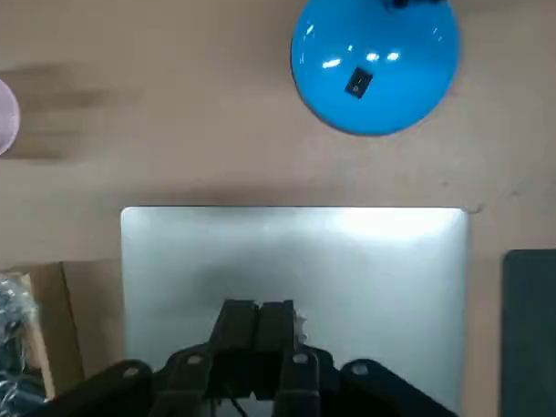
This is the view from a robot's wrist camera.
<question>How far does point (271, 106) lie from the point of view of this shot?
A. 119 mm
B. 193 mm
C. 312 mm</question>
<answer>C.</answer>
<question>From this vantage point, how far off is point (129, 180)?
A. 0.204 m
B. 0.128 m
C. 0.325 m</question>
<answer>C.</answer>
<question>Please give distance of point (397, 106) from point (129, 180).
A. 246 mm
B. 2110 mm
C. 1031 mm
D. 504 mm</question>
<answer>A.</answer>
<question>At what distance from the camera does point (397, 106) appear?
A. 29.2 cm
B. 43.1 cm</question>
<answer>A.</answer>
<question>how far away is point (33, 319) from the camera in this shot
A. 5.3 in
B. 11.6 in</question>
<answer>B.</answer>
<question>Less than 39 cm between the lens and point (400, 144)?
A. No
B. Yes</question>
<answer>B.</answer>
